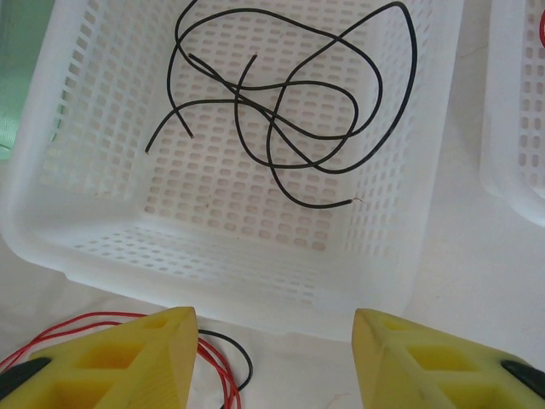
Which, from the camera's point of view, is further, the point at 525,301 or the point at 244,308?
the point at 525,301

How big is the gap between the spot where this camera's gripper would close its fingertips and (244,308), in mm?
101

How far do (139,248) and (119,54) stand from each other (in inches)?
6.35

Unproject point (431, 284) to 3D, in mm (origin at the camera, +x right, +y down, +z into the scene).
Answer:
(133, 66, 275)

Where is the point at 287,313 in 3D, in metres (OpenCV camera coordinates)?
(0.009, 0.061, 0.187)

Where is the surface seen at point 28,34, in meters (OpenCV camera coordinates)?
(-0.217, -0.152, 0.297)

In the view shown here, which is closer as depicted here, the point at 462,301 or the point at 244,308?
the point at 244,308

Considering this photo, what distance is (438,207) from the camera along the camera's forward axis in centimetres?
28.2

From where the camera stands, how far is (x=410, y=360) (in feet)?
0.21

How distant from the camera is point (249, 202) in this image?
0.30 m

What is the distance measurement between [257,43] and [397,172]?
193mm

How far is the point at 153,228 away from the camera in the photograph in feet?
0.98

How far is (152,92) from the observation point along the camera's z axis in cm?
31.2

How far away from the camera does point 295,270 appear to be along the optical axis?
0.838 ft

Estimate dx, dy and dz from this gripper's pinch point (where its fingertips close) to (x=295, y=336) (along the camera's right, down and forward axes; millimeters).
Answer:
(20, 79, 190)

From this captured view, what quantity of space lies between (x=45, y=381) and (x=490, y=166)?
0.22 m

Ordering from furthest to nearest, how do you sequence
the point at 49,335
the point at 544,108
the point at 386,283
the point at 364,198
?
the point at 49,335, the point at 544,108, the point at 364,198, the point at 386,283

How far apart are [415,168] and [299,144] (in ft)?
0.41

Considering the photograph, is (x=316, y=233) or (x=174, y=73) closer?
(x=316, y=233)

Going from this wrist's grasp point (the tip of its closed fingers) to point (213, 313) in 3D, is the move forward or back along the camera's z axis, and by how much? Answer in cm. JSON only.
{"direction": "forward", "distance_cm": 9.8}

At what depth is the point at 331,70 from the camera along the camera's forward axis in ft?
0.99

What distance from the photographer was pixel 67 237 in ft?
0.75

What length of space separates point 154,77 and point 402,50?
8.54 inches

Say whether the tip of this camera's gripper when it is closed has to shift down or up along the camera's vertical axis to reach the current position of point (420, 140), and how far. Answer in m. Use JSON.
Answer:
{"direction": "up", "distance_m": 0.071}

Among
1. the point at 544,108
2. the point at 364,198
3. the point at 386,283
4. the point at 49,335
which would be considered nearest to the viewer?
the point at 386,283

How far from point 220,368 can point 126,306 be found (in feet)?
0.34

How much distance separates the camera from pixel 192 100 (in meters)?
0.32
